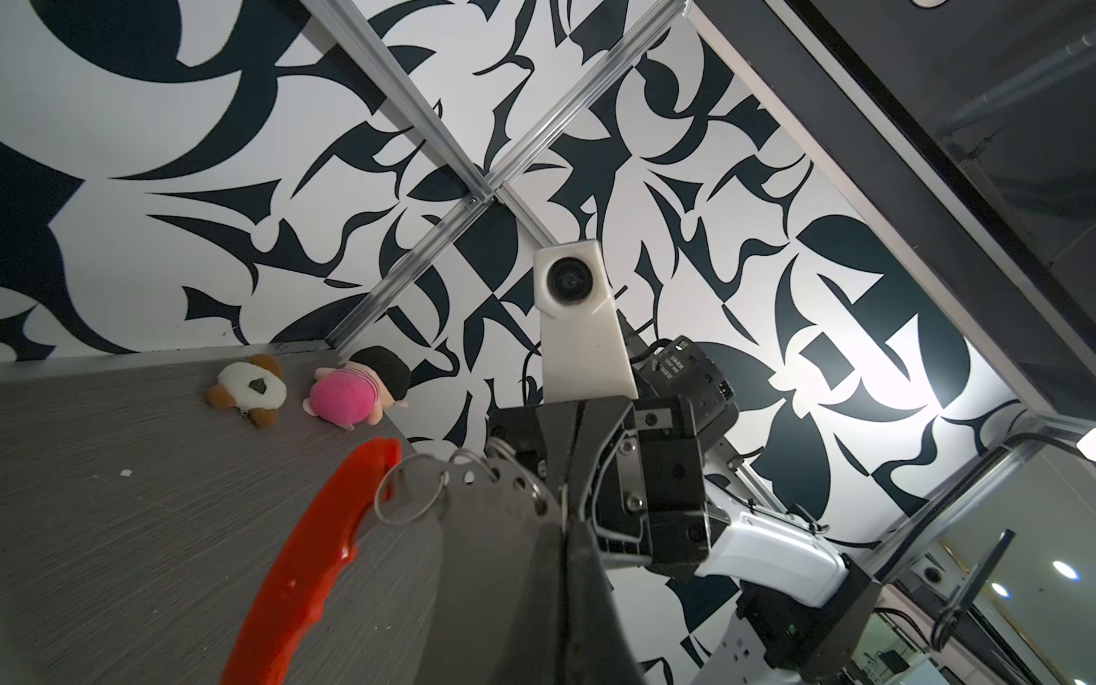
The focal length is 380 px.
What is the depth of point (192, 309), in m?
0.474
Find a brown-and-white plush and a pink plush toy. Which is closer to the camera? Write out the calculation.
Brown-and-white plush: pixel (249, 389), depth ≈ 48.4 cm
Pink plush toy: pixel (351, 395), depth ≈ 60.0 cm
Comparison: 48.4 < 60.0
Closer: brown-and-white plush
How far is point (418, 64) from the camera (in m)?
0.445
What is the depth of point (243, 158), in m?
0.383
